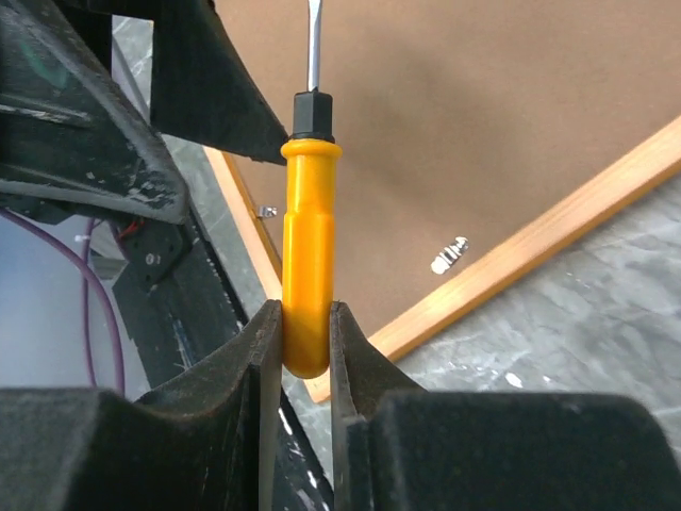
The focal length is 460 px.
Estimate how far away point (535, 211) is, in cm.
22.9
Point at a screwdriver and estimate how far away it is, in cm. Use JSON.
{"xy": [312, 151], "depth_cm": 13.7}
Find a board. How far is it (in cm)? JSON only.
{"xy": [510, 96], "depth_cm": 24.4}
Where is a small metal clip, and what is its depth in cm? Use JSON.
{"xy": [450, 254], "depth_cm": 25.1}
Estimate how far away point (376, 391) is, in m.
0.078
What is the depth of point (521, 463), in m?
0.031
